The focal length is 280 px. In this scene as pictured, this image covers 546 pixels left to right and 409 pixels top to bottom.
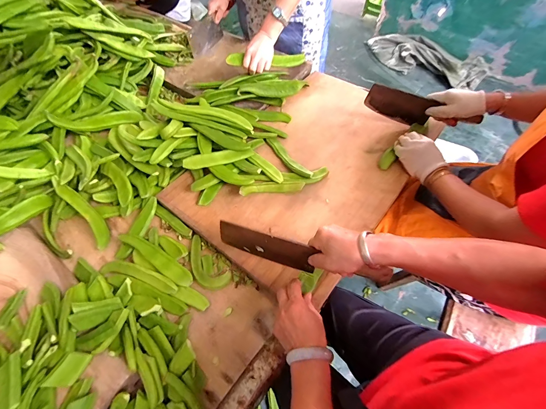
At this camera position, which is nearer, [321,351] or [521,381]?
[521,381]

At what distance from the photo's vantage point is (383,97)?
0.70 meters

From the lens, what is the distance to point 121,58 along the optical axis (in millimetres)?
805

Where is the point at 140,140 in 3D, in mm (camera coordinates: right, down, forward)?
(-312, -151, 648)

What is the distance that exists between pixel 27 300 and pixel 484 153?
209.6cm

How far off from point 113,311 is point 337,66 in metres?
2.26

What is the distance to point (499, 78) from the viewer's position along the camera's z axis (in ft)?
6.51

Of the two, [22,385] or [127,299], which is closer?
[22,385]

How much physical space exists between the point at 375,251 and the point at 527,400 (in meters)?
0.19

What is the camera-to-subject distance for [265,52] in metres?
0.77

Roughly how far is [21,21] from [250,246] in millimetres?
891

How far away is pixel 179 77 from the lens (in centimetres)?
88.4

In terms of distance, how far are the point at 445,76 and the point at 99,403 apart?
2550 mm

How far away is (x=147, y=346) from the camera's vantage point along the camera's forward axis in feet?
1.44

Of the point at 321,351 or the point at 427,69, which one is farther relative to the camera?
the point at 427,69

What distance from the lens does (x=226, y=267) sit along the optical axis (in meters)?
0.55

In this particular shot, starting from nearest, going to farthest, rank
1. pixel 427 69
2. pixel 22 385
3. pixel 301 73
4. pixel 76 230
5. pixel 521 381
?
pixel 521 381 → pixel 22 385 → pixel 76 230 → pixel 301 73 → pixel 427 69

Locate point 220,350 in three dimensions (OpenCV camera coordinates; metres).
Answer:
(-0.089, 0.248, 0.468)

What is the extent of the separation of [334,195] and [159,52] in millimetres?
803

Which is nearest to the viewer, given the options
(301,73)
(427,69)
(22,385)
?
(22,385)

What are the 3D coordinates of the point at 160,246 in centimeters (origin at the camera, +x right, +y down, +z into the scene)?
(-23.8, 8.9, 58.4)

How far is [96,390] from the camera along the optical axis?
40.6cm

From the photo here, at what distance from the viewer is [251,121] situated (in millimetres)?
742
